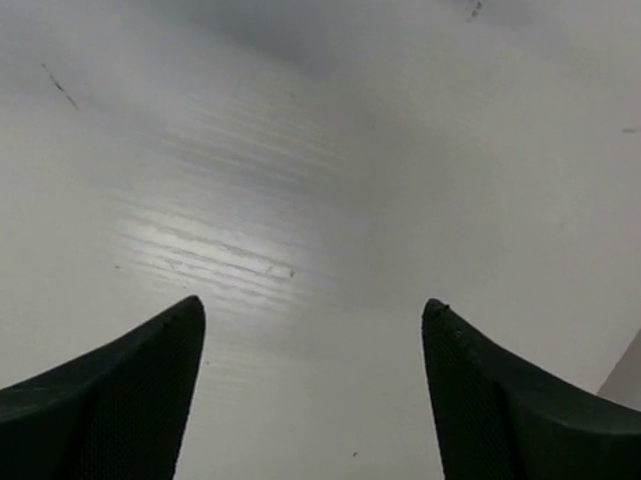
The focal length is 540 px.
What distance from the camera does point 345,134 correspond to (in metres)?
0.219

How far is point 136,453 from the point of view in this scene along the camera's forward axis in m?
0.102

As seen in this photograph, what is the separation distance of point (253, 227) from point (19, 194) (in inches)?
3.35

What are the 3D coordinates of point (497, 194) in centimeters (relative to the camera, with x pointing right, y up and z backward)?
(8.6, 2.2, -25.9)

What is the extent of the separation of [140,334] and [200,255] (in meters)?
0.107

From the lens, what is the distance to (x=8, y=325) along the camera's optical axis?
207 millimetres

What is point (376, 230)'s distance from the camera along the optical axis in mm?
245

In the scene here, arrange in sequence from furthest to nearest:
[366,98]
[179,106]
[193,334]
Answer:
[366,98] → [179,106] → [193,334]

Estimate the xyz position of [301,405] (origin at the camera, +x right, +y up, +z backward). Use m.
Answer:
(-0.010, -0.085, -0.278)

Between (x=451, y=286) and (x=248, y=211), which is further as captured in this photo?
(x=451, y=286)

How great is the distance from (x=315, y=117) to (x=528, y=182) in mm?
118

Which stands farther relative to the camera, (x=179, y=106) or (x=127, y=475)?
(x=179, y=106)

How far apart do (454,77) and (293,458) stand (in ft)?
0.693

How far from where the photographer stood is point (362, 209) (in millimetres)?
237

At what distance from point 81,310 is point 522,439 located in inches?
7.39

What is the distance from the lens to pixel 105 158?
192 mm

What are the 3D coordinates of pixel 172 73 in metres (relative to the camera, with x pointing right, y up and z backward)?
(-0.051, 0.058, -0.187)

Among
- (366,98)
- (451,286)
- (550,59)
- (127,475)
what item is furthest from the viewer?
(451,286)

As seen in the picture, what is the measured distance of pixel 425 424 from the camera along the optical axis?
318 millimetres

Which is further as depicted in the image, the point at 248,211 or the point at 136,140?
the point at 248,211

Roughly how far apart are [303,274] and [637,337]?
25.2 cm

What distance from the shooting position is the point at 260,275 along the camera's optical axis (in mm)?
235

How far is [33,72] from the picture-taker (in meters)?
0.173
